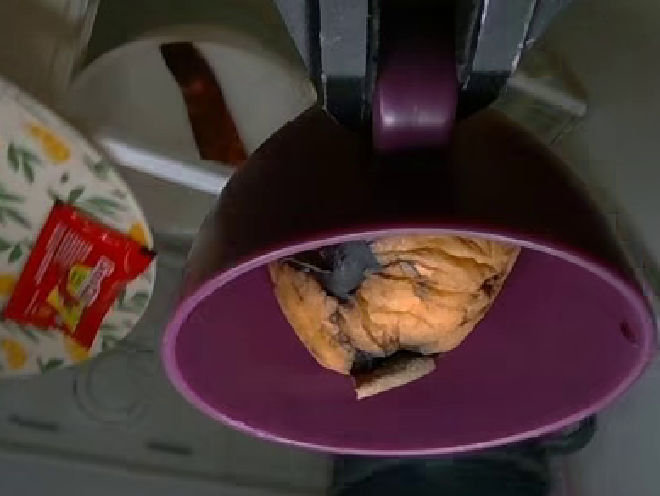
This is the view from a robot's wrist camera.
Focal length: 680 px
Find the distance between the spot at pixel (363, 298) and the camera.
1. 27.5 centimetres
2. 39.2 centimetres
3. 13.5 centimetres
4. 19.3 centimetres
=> 3
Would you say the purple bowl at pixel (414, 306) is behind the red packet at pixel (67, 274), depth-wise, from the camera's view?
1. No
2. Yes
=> 1
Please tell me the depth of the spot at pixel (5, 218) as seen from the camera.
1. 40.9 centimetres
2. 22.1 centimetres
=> 2
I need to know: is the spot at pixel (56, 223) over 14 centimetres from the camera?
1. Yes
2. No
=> 1
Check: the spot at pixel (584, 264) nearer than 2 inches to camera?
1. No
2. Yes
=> 1
